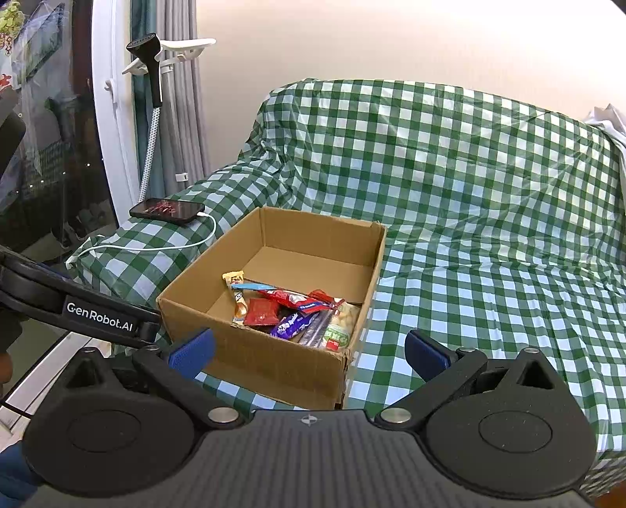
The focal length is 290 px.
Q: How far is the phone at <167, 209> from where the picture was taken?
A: About 0.542 m
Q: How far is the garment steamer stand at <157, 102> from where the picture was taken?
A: About 0.752 m
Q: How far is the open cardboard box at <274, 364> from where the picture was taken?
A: About 0.352 m
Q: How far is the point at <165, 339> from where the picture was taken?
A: About 0.443 m
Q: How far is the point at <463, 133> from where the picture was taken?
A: About 0.692 m
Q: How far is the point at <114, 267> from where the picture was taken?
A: About 0.395 m
